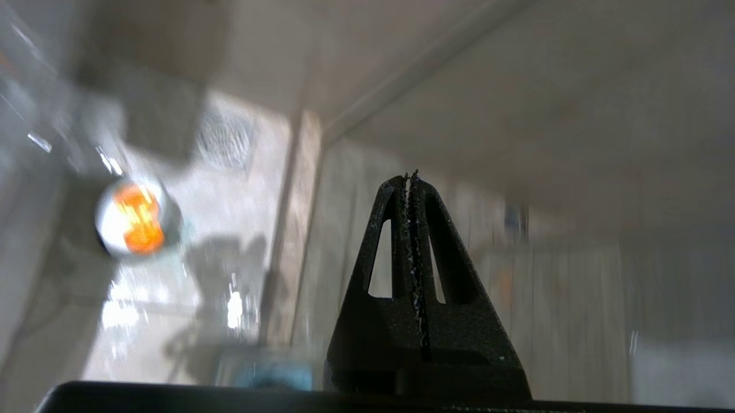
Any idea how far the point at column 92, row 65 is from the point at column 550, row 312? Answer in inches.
That's roughly 45 inches.

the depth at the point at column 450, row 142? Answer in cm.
Somewhere near 66 centimeters.

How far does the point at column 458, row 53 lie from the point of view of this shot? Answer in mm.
Approximately 447 millimeters.

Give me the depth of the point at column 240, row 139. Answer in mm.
I'd say 675 millimeters.

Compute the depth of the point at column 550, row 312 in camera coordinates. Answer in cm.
98 centimeters.

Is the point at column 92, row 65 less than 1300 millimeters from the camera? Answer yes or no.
yes

